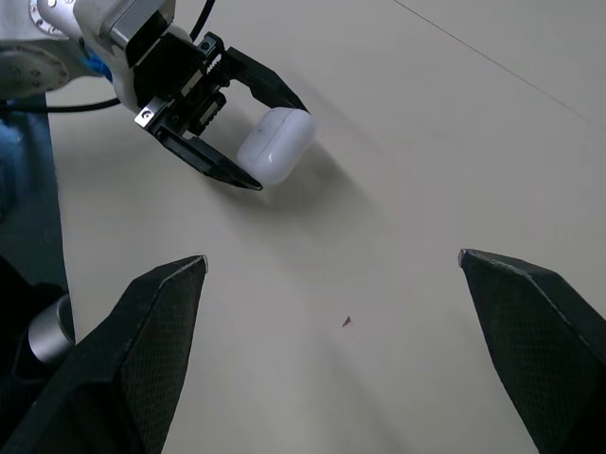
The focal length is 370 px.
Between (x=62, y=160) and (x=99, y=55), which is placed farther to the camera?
(x=62, y=160)

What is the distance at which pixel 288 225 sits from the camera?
0.259m

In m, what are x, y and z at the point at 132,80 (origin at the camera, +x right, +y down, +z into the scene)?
(-0.100, -0.086, 0.215)

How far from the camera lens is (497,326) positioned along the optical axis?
0.083 metres

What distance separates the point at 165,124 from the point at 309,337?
0.155m

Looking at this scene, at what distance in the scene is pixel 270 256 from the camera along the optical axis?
9.79 inches

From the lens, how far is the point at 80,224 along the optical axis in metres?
0.307

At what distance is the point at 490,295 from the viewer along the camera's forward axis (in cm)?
8.6

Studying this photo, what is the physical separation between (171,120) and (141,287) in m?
0.185

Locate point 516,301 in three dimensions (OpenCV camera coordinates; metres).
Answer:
(0.044, 0.015, 0.076)

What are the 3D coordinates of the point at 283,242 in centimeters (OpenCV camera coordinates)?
(-1.3, 1.0, 25.3)

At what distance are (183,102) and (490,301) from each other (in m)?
0.216

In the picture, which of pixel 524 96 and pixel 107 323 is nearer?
pixel 107 323

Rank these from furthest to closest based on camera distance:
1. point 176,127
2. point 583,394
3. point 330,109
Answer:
point 330,109 → point 176,127 → point 583,394

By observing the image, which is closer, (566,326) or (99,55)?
(566,326)

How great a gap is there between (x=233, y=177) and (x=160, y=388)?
0.166 metres

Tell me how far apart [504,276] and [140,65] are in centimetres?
21.4

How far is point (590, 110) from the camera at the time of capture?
0.831ft

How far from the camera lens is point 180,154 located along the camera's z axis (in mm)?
231

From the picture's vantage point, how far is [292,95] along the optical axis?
0.777 feet

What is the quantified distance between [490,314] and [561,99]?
25.5cm

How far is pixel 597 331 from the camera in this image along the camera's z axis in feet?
0.198

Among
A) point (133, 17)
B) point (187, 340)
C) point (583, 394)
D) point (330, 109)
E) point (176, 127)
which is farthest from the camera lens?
point (330, 109)
